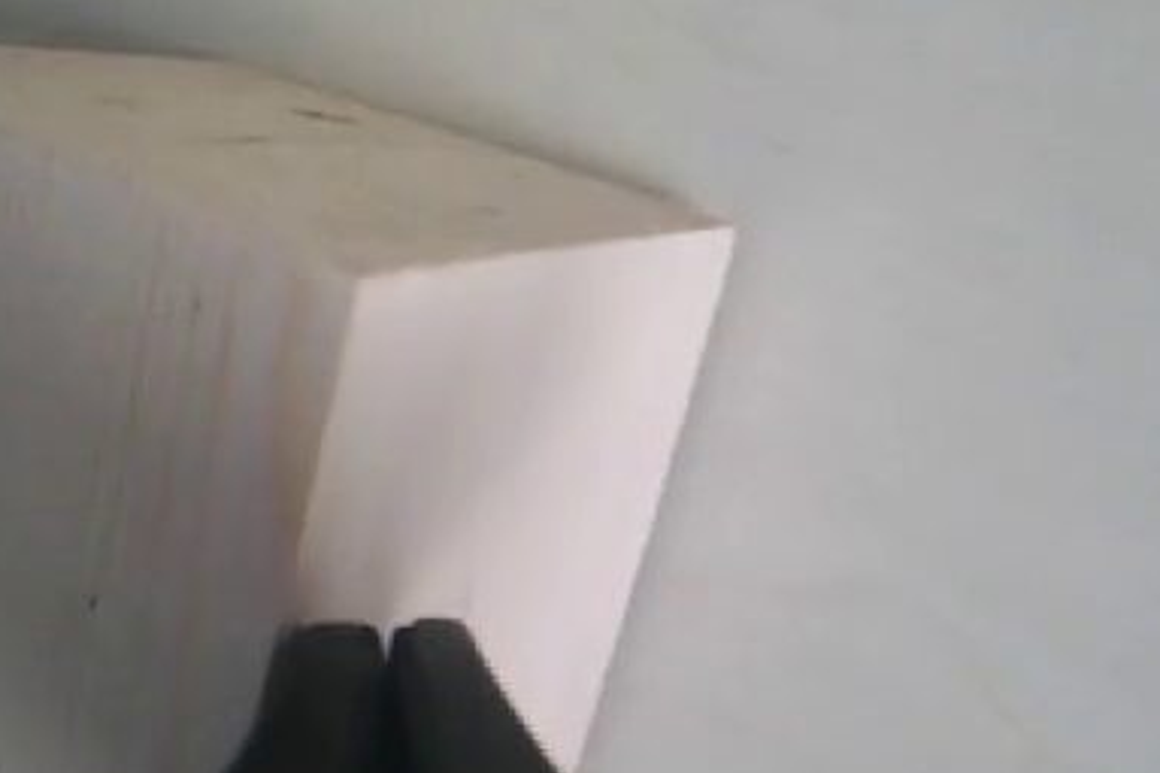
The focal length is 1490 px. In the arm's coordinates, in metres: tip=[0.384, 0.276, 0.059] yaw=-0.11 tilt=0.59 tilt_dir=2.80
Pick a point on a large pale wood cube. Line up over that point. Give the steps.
Large pale wood cube: at (110, 368)
Going straight down, the gripper lands at: (714, 475)
Offset right in the image ≈ -0.025 m
Offset up in the image ≈ 0.027 m
Image right, in the arm's axes = (cos(yaw), sin(yaw)) = (cos(-0.11), sin(-0.11)) = (0.994, -0.110)
Image up, in the arm's axes = (-sin(yaw), cos(yaw)) = (0.110, 0.994)
Move = offset right × image right + offset up × image up = -0.025 × (0.994, -0.110) + 0.027 × (0.110, 0.994) = (-0.022, 0.030) m
New position = tip + move = (0.384, 0.276) + (-0.022, 0.030) = (0.362, 0.306) m
Length of the move = √((-0.022)² + 0.030²) = 0.037 m
Lined up before the move (within 0.02 m)? 0.037 ≥ 0.02, so no
